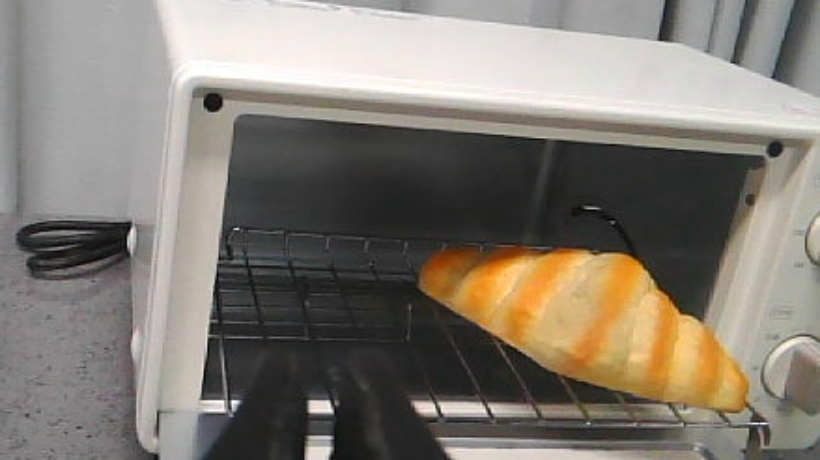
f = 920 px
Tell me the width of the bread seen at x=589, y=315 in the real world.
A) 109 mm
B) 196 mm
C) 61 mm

C

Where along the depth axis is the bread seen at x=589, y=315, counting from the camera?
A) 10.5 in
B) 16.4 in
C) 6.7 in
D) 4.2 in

B

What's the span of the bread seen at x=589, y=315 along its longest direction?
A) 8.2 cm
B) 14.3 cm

B

